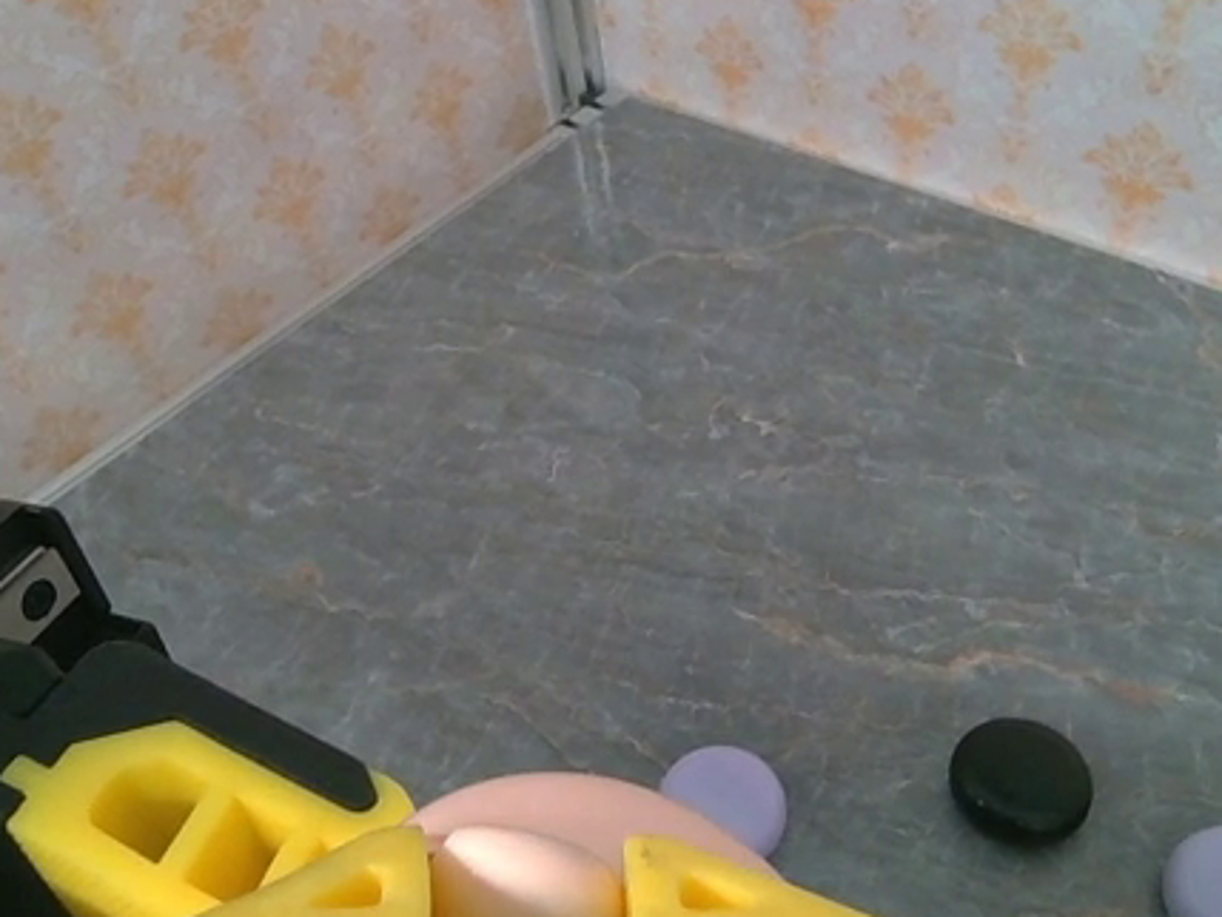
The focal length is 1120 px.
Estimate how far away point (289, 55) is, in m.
0.722
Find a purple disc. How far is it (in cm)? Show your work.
Position in the image: (724, 795)
Edge pixels: (683, 758), (784, 822)
Span in the image = √((784 - 683)² + (822 - 758)²) = 120 px
True span ≈ 4.4 cm
Depth = focal length × true span / span in the image = 1120 × 4.4 / 120 = 41.1 cm
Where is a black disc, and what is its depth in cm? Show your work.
Position in the image: (1021, 778)
Edge pixels: (977, 825), (1063, 739)
Span in the image = √((1063 - 977)² + (825 - 739)²) = 122 px
True span ≈ 4.7 cm
Depth = focal length × true span / span in the image = 1120 × 4.7 / 122 = 43.1 cm
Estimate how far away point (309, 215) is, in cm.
78.5
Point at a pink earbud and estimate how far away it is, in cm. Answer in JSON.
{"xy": [542, 895], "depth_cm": 8.3}
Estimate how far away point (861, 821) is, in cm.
42.7
